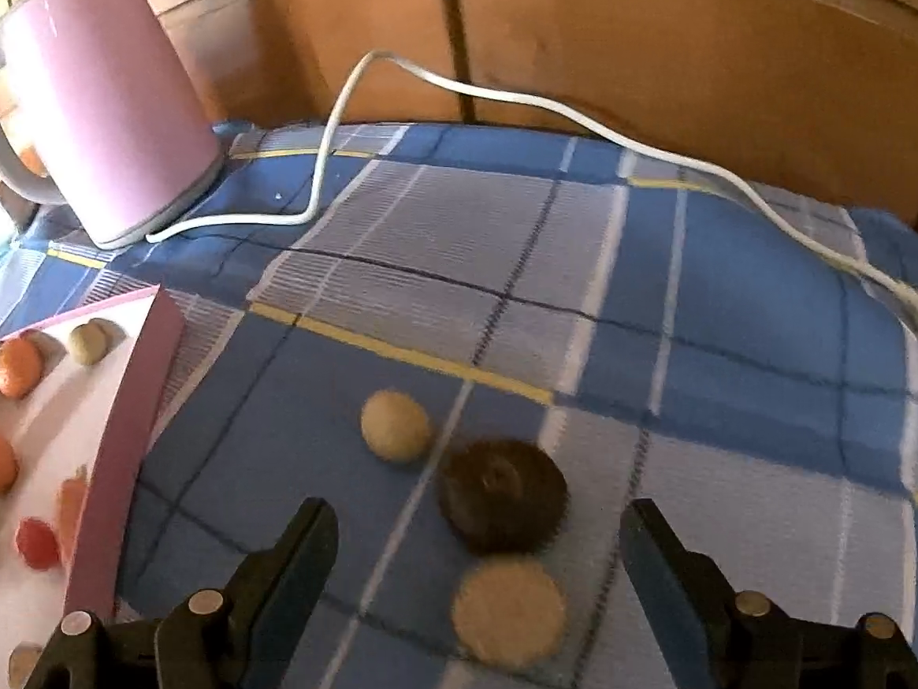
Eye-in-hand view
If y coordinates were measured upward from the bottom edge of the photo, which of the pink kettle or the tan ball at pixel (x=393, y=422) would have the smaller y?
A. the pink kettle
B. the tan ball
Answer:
B. the tan ball
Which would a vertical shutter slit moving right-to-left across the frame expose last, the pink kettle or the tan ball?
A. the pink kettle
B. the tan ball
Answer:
A. the pink kettle
